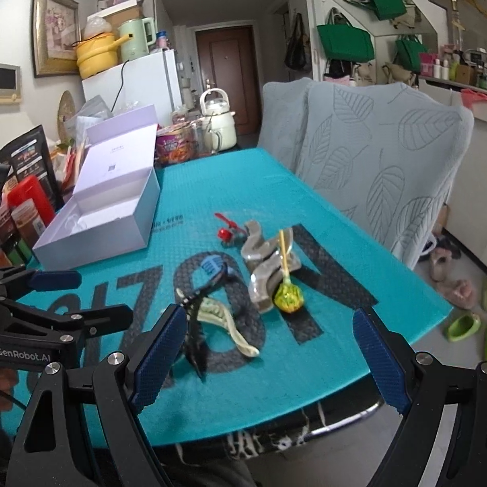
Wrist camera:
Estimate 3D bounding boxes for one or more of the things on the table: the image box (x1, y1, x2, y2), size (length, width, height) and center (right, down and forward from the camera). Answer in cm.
- yellow lollipop: [273, 230, 304, 313], [4.6, 2.6, 2.9], [3.8, 4.5, 23.3] cm

